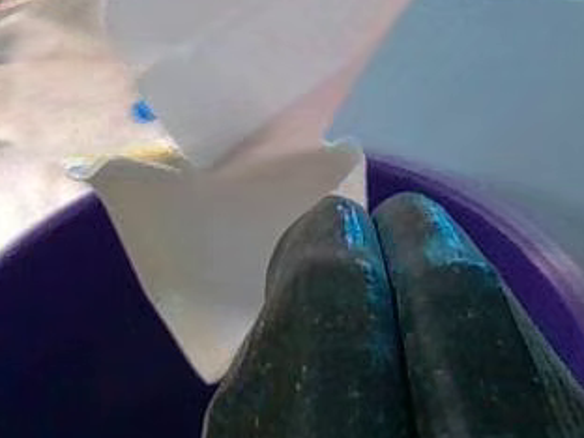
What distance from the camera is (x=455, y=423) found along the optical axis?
5.9cm

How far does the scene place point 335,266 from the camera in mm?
71

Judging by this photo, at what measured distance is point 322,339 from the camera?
6.3 cm

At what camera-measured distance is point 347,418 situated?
5.8 centimetres

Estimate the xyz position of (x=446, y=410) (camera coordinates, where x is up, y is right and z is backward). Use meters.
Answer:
(-0.015, 0.012, -0.060)

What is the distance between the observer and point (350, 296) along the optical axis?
67mm

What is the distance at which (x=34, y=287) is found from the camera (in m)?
0.354

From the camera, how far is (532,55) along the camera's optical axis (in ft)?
1.313

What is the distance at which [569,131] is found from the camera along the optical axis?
1.358 feet

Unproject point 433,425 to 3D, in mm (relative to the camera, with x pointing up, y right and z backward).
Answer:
(-16, 11, -60)

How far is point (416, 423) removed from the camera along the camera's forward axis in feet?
0.203

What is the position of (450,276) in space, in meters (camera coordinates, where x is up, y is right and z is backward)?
(-0.005, 0.015, -0.071)
